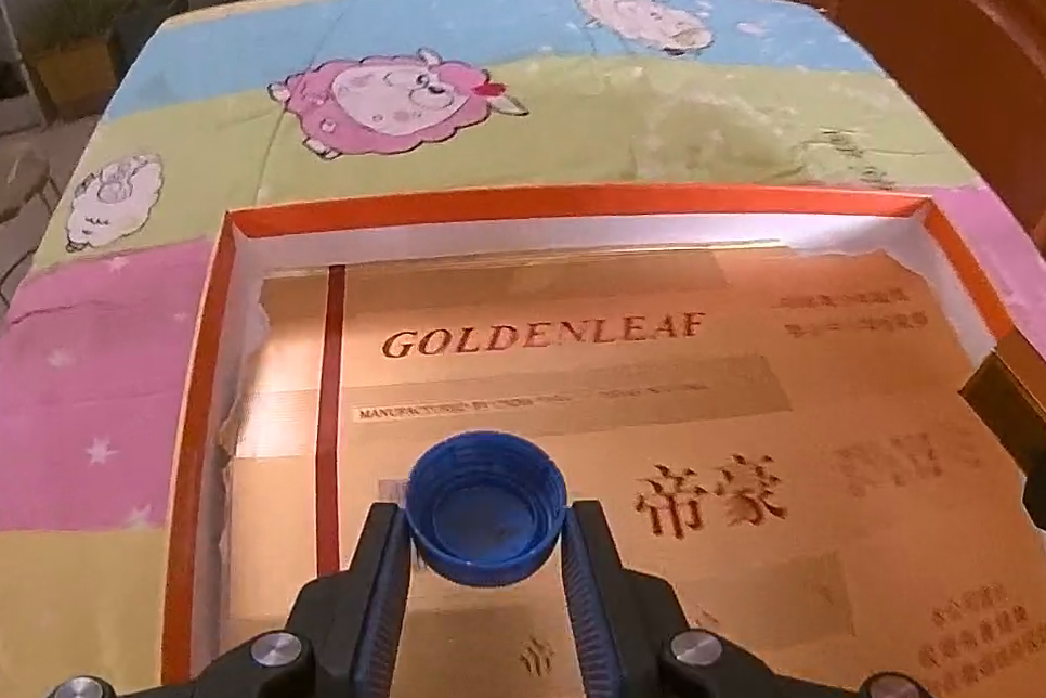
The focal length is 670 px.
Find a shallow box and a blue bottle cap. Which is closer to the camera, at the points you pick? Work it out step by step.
Shallow box: pixel (193, 417), depth ≈ 17.6 cm
Blue bottle cap: pixel (487, 509), depth ≈ 12.7 cm
Comparison: 12.7 < 17.6
Closer to the camera: blue bottle cap
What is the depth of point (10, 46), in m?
1.30
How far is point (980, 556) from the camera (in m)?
0.18
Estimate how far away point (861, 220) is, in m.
0.25
